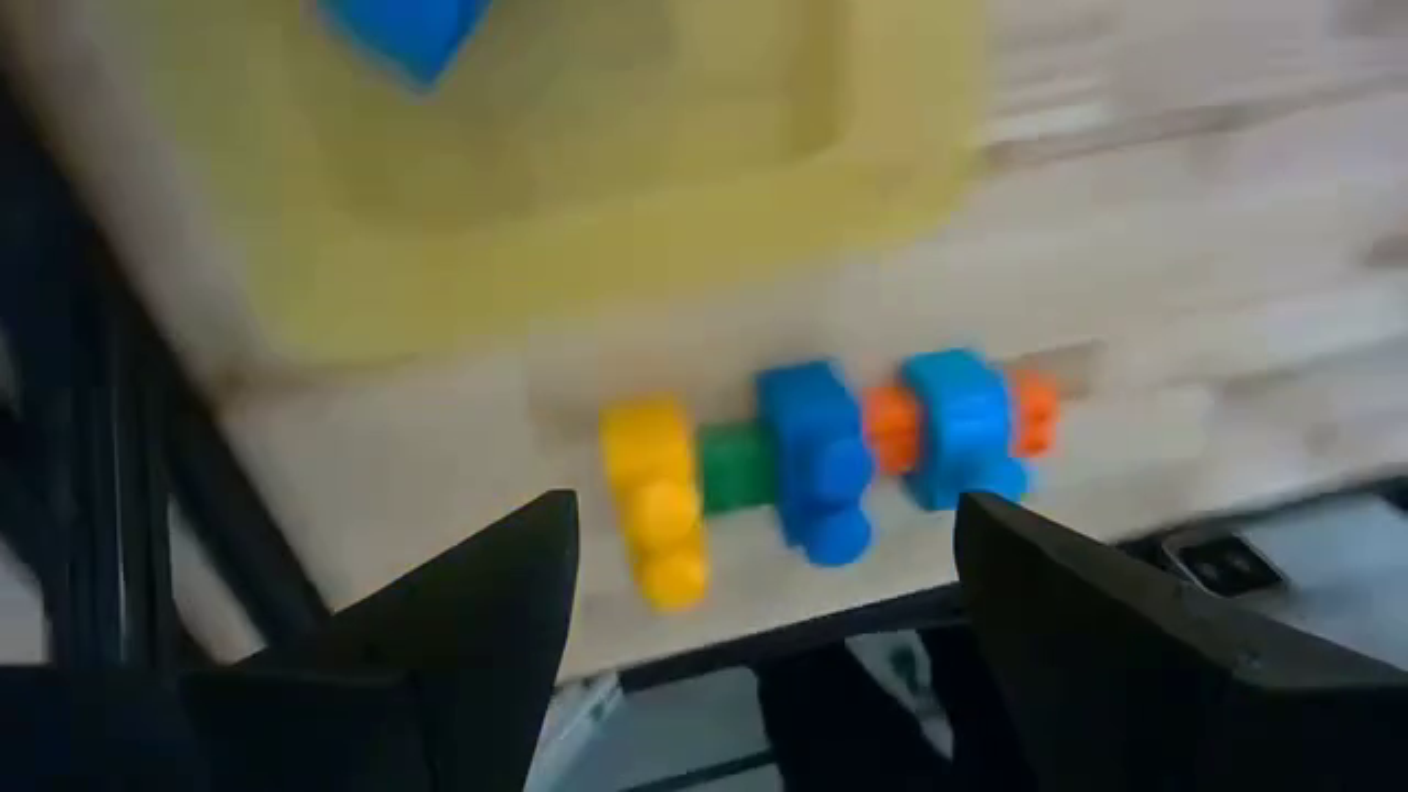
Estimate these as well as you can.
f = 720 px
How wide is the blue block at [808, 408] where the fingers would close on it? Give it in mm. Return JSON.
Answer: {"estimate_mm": 33}
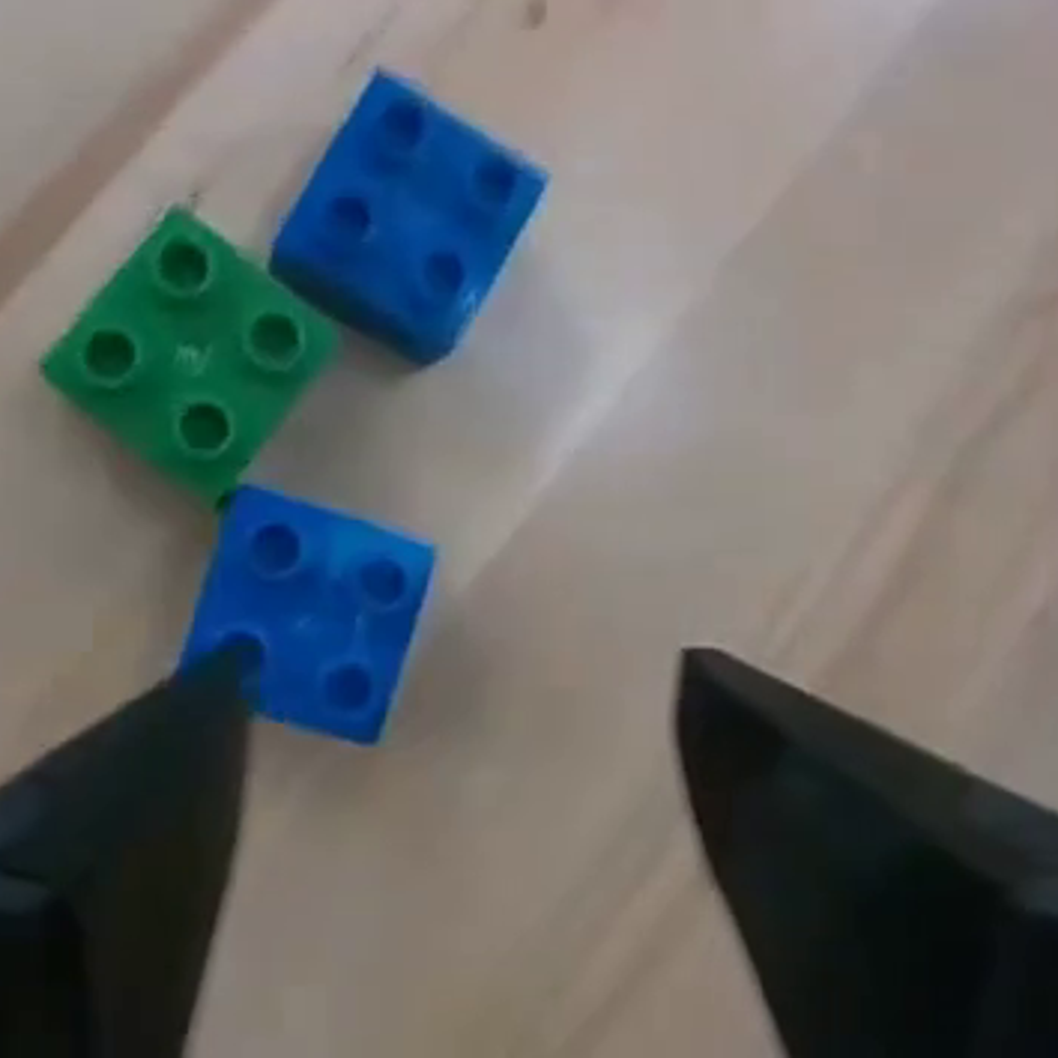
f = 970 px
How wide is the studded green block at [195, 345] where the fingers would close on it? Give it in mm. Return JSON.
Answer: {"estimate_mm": 30}
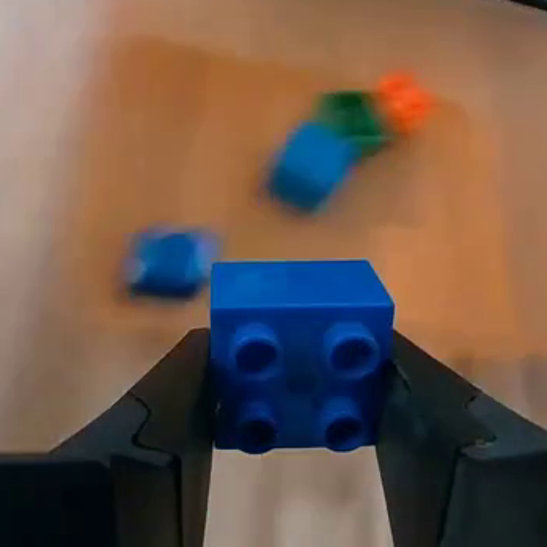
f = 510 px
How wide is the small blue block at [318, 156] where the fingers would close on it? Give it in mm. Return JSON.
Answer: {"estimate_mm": 34}
